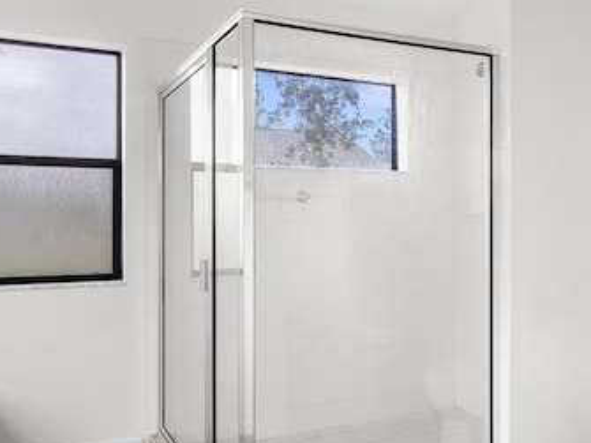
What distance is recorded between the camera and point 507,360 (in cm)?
212

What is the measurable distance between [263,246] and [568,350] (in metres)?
1.38

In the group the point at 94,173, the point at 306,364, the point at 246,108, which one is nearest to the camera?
the point at 246,108

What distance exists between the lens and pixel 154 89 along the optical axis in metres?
2.38

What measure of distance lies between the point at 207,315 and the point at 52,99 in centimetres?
131

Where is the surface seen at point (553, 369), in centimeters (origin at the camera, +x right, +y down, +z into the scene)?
(99, 59, 225)

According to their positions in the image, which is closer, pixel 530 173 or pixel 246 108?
pixel 246 108

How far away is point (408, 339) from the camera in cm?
217

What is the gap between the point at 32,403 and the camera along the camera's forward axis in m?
2.12

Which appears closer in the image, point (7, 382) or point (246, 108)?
point (246, 108)

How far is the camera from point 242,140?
1.60 m

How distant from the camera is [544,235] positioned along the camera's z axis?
2211mm

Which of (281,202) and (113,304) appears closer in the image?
(281,202)

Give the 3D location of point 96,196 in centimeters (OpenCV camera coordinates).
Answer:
(-99, -12, 236)

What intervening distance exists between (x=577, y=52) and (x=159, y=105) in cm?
179

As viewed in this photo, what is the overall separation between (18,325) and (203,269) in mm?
971

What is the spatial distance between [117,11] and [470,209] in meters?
1.81

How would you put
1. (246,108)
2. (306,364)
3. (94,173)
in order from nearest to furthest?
(246,108) < (306,364) < (94,173)

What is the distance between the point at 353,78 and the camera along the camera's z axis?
193 cm

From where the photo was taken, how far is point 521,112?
2.13m

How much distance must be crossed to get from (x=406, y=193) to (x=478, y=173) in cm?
31

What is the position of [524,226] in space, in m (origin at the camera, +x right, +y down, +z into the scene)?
(0.85, 0.02, 2.15)

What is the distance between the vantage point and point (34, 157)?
2.19 m
